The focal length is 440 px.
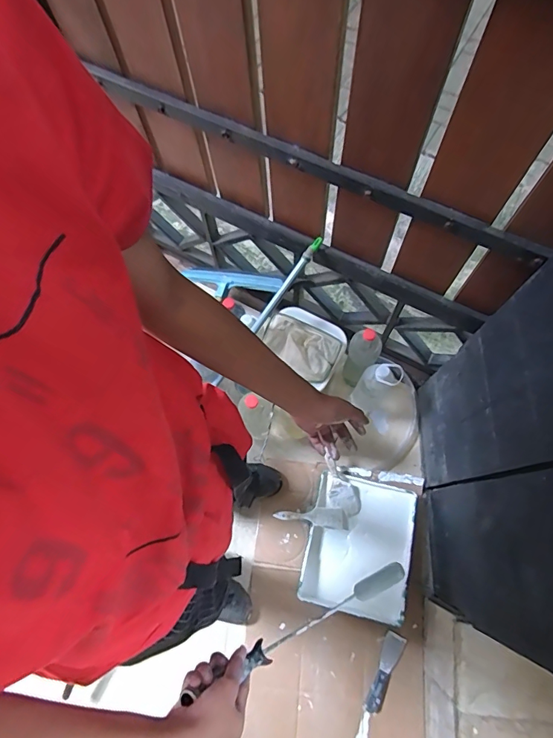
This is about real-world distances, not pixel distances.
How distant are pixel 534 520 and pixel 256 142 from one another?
88.1 centimetres

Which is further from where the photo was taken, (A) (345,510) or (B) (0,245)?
(A) (345,510)

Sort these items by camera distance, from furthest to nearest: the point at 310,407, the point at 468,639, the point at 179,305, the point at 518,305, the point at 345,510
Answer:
the point at 345,510, the point at 468,639, the point at 518,305, the point at 310,407, the point at 179,305

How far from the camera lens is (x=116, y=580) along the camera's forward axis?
1.052 ft

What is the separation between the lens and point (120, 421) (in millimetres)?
281

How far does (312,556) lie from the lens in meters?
1.219

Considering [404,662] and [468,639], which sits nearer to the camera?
[468,639]

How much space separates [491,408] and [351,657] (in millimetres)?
773

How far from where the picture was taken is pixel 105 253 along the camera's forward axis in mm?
237

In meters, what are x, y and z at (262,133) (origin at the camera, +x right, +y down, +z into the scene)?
(-0.027, -0.476, 0.883)

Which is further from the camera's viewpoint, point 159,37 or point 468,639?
point 468,639

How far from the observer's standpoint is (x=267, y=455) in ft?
4.451

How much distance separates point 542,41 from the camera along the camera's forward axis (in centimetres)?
50.2

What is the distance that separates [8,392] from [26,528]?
85 mm

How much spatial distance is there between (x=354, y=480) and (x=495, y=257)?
0.731 m

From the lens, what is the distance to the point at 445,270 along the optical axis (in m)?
1.030

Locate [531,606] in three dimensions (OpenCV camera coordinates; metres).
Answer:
(0.429, 0.398, 0.734)

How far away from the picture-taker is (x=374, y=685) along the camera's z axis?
1.130 meters

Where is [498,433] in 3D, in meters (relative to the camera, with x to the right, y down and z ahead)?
(0.436, 0.126, 0.858)

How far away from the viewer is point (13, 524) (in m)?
0.230

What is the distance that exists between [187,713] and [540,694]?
85.6 cm

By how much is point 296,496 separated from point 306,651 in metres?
0.402

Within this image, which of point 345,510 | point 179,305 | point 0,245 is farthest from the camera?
point 345,510
